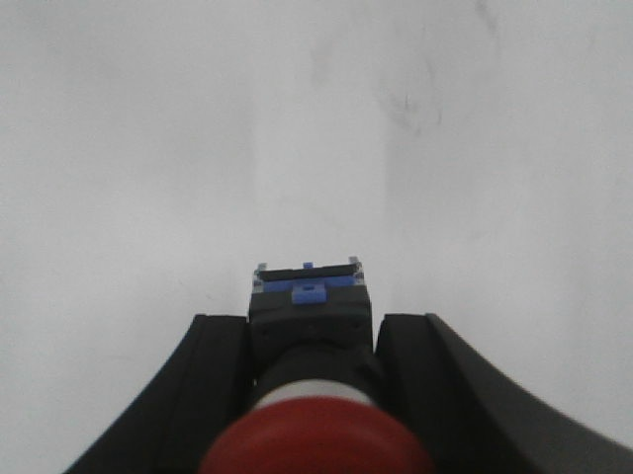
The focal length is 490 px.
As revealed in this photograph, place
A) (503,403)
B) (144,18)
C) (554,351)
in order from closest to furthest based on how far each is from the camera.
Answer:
(503,403), (144,18), (554,351)

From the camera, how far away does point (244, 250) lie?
21.1 cm

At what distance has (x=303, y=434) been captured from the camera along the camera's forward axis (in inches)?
2.65

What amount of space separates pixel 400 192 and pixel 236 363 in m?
0.134

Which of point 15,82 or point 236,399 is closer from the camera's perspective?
point 236,399

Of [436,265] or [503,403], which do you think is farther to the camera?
[436,265]

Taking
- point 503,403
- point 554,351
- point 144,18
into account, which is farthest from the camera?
point 554,351

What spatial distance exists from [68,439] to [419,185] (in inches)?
7.40

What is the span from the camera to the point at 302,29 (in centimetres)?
20.3

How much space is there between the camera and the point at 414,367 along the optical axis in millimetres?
96

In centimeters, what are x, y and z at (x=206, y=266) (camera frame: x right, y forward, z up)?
(-4.7, 21.1, -2.0)

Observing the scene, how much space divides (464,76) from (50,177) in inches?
7.03

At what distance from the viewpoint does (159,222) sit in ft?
0.683

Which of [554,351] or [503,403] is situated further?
[554,351]

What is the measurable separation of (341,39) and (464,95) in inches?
2.25

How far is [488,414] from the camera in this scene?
2.93 inches

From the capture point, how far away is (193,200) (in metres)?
0.208

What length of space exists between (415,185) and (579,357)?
0.355ft

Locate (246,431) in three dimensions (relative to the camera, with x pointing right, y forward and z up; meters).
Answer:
(-0.010, 0.069, -0.030)

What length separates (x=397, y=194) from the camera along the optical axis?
0.212m

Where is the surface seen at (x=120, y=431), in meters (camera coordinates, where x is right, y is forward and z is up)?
(-0.030, 0.075, -0.032)

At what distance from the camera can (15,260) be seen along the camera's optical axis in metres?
0.206

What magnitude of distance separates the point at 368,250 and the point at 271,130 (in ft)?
0.219
